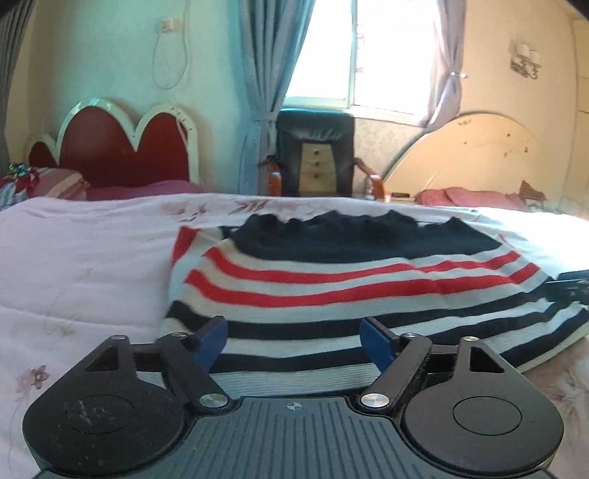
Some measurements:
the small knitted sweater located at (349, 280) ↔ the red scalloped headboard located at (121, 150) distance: 1.68 metres.
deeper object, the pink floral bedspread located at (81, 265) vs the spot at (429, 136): The spot at (429, 136).
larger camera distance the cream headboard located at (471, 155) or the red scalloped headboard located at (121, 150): The cream headboard.
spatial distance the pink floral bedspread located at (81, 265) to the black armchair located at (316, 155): 1.37 metres.
